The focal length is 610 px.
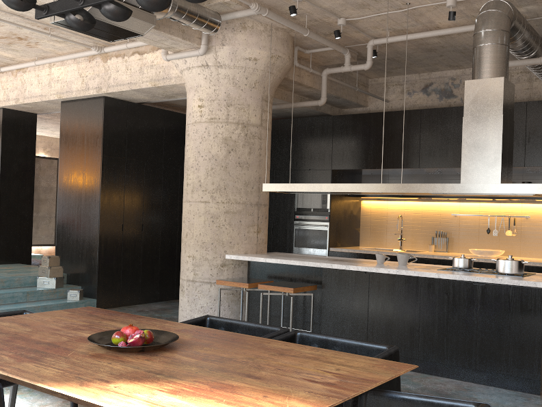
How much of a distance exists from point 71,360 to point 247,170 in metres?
4.73

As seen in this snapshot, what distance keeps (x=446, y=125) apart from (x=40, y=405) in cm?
624

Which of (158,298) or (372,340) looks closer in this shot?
(372,340)

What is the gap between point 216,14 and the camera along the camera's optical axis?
6.33m

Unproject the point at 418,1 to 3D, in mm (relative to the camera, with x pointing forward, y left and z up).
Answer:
(6532, -1599, 2182)

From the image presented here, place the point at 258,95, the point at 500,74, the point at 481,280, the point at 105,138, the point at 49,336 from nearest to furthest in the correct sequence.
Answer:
the point at 49,336
the point at 481,280
the point at 500,74
the point at 258,95
the point at 105,138

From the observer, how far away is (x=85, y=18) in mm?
3719

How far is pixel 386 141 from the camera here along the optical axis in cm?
890

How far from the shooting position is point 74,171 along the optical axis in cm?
901

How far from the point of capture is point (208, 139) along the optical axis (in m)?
7.25

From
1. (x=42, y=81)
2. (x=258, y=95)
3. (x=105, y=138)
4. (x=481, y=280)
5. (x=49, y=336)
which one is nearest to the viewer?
(x=49, y=336)

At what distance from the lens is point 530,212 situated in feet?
28.2

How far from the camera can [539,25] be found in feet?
23.3

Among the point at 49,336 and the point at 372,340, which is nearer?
the point at 49,336

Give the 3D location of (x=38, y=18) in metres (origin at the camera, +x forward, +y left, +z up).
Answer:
(3.52, 1.32, 1.05)

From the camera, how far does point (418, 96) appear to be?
31.9 feet

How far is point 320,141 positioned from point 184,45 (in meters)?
3.25

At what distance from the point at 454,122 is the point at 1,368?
7051 mm

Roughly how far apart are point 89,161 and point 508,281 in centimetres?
605

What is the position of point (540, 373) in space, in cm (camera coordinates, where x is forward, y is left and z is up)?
(497, -226, -143)

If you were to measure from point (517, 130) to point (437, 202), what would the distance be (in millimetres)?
1993

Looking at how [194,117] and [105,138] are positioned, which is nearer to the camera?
[194,117]

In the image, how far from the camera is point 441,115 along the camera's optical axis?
841 centimetres
